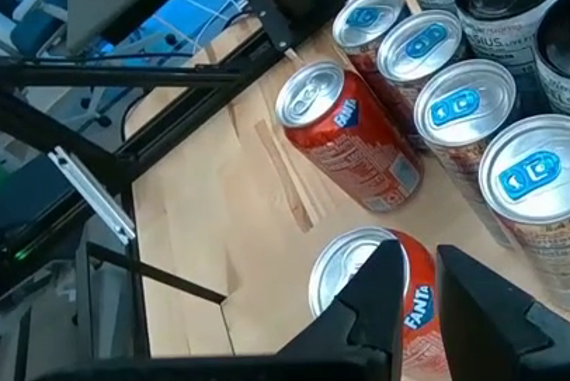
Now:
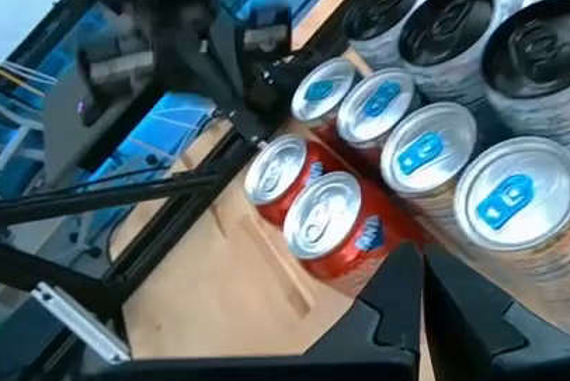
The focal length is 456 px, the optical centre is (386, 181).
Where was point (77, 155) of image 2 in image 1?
[101, 24]
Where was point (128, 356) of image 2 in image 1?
[133, 232]
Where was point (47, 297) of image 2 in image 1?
[62, 161]
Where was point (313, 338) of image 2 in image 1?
[312, 252]
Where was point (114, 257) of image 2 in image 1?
[128, 136]
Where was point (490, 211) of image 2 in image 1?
[512, 181]
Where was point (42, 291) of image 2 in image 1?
[58, 155]
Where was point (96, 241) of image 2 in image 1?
[107, 111]
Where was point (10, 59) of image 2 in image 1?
out of view
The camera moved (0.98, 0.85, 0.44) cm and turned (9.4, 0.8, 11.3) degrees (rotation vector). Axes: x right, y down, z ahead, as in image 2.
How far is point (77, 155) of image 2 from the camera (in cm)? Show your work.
In image 1: (101, 24)
Lens distortion: small
Corrected for the turn = (101, 24) rotated by (-9.4, -0.8, -11.3) degrees = (84, 160)
Shift in x = 84 − 77 = 7 px, too small to triangulate
Estimated depth ≈ 91.6 cm
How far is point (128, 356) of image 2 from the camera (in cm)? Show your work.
In image 1: (133, 232)
Lens distortion: small
Corrected for the turn = (133, 232) rotated by (-9.4, -0.8, -11.3) degrees = (137, 363)
Shift in x = 137 − 128 = 9 px, too small to triangulate
Estimated depth ≈ 57.5 cm
